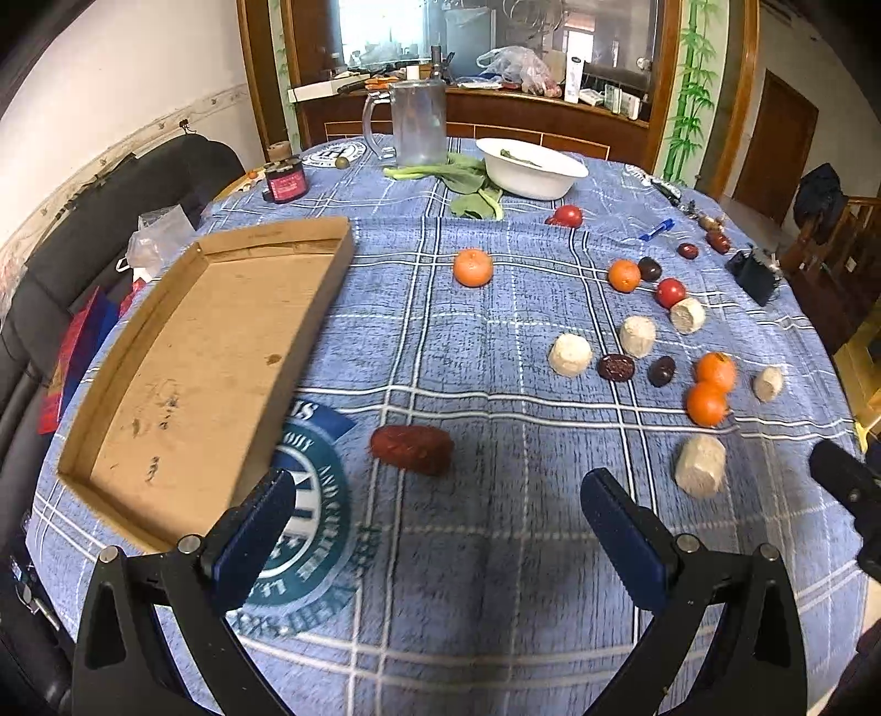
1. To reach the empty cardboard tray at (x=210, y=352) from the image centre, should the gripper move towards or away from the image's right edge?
away from
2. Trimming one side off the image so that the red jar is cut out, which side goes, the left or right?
left
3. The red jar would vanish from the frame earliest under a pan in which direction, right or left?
right
